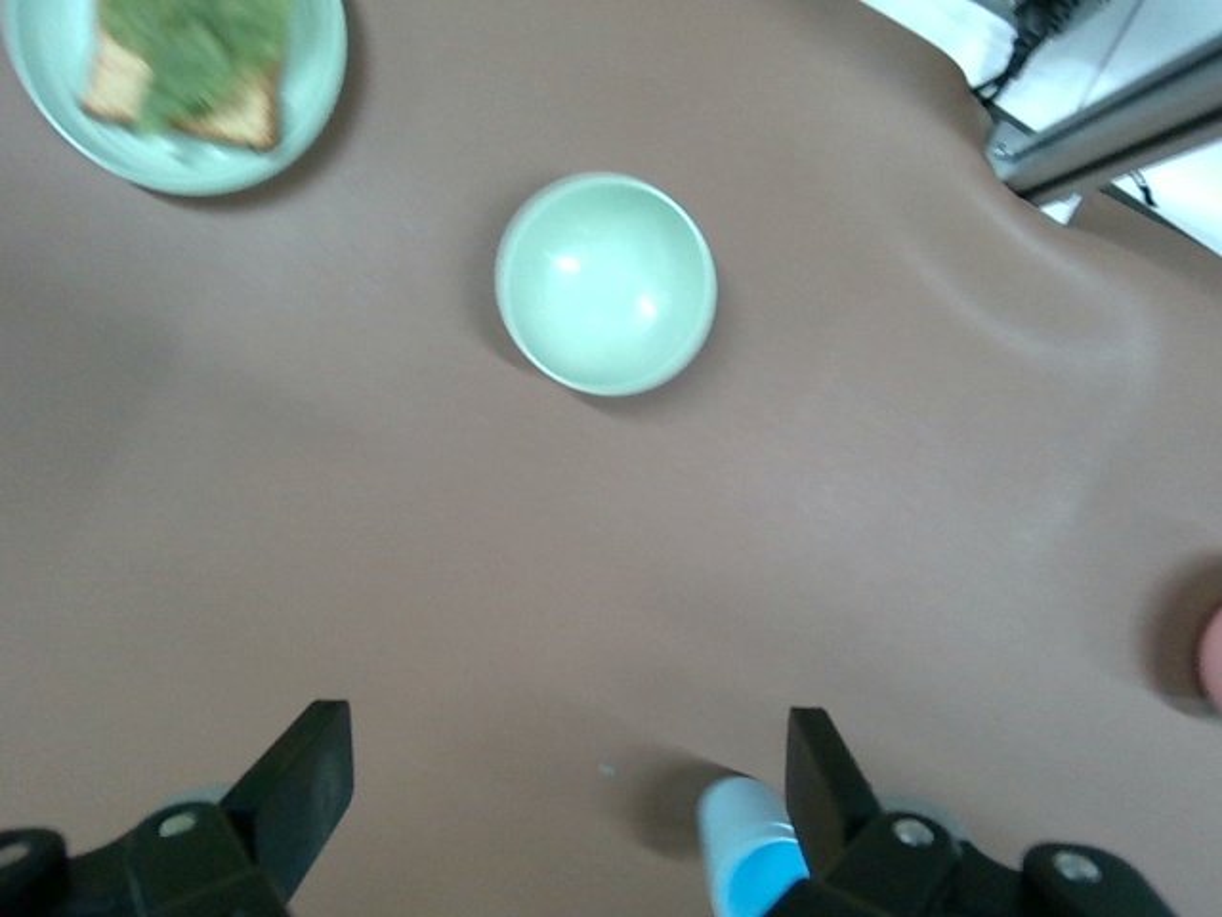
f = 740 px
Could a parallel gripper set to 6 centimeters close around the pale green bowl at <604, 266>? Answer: No
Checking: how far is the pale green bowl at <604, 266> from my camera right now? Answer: 507 millimeters
